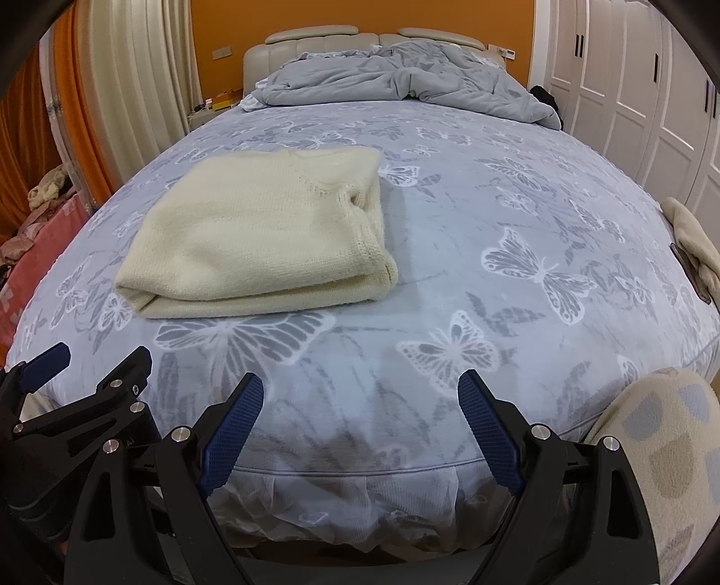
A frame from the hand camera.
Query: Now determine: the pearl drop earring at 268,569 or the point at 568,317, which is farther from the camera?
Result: No pearl drop earring visible
Query: Camera-wise, the point at 335,310 or the point at 490,185, which is closer?
Result: The point at 335,310
Query: Find a bed and give the pixel.
Result: 518,216
